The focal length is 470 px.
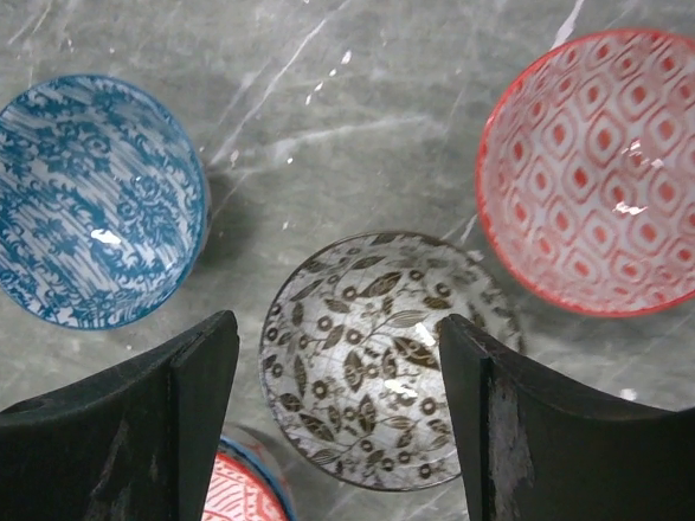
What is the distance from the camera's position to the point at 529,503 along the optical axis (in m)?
0.072

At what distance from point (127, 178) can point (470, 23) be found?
0.675 feet

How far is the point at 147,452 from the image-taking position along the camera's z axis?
0.275 feet

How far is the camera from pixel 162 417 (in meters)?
0.091

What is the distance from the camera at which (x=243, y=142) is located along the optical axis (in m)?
0.265

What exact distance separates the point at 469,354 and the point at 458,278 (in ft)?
0.370

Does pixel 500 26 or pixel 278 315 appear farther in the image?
pixel 500 26

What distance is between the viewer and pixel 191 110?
267 millimetres

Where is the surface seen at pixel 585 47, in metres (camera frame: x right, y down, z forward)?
(0.098, -0.088, 0.190)

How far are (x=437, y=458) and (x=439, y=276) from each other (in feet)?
0.282

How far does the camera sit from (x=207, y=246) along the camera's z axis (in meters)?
0.270

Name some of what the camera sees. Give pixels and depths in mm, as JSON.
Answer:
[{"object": "black-and-white bowl", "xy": [377, 359], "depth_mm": 253}, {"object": "blue bowl", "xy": [81, 199], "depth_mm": 261}, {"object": "pink-red bowl", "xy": [607, 169], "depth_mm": 231}]

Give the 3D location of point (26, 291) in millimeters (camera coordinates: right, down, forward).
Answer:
(-156, 15, 227)

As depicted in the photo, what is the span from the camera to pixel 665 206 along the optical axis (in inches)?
8.54

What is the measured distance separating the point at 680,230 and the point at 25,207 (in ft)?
1.055

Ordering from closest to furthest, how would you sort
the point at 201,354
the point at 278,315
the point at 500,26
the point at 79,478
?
1. the point at 79,478
2. the point at 201,354
3. the point at 278,315
4. the point at 500,26

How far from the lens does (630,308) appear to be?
19.1cm
